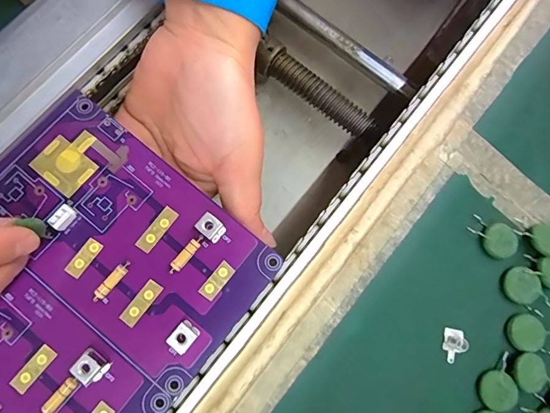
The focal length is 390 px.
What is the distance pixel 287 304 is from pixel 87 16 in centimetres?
18.1

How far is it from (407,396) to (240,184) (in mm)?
126

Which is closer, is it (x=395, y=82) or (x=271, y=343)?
(x=271, y=343)

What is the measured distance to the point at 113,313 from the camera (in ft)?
0.612

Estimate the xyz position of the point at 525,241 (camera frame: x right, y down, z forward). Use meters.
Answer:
(0.120, 0.017, 0.191)

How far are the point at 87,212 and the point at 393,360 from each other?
164mm

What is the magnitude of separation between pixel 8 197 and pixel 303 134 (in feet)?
0.710

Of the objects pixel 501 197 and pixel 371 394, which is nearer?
pixel 371 394

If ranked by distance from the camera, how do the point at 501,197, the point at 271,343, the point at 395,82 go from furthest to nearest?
the point at 395,82
the point at 501,197
the point at 271,343

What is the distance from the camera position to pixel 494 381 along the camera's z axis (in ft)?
0.586

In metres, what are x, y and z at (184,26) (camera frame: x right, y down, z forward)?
(-0.044, -0.088, 0.191)

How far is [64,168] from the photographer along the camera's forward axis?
0.652ft

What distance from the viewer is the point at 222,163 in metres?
0.193

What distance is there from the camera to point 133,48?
0.724ft

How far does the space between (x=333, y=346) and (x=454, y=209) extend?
0.290 feet

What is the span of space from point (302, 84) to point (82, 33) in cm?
15.2

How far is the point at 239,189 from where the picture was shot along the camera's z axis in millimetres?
197

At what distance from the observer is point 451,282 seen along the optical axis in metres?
0.189

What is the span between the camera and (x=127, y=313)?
0.613 feet

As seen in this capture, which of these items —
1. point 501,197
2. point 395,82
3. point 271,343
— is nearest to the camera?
point 271,343

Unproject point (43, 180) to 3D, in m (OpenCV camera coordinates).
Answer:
(-0.118, -0.013, 0.197)

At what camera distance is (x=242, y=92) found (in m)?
0.187
